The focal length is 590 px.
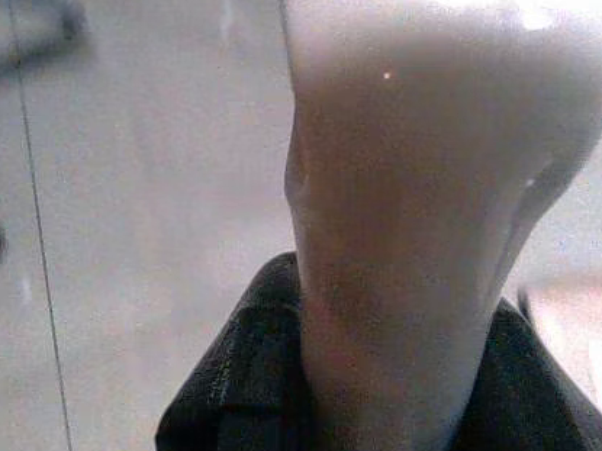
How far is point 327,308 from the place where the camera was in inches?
2.28

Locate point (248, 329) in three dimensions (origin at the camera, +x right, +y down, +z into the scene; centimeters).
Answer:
(-0.6, 1.2, 6.8)

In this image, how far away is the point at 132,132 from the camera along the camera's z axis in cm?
98.4

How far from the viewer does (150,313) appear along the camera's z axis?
2.762 ft

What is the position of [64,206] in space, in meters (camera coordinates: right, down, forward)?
(-0.374, -0.029, 0.948)

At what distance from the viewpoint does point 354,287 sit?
0.181 feet

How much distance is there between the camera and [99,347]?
2.737 ft

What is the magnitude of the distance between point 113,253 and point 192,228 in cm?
12.5

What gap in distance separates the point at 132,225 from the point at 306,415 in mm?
875

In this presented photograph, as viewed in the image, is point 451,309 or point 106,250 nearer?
point 451,309

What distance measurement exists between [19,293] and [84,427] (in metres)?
0.244

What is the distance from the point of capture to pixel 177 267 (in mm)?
863

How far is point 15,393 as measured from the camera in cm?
82.9

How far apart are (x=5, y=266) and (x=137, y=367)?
29.5 cm

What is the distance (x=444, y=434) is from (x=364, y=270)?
0.079 ft

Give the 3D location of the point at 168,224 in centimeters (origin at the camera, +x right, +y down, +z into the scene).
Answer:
(-19.7, -0.1, 89.6)

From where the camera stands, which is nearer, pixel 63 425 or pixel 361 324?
pixel 361 324

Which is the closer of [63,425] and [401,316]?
[401,316]

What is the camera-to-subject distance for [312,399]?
0.232 ft

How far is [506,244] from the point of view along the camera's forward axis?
0.200 ft

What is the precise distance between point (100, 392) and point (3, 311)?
0.720 feet
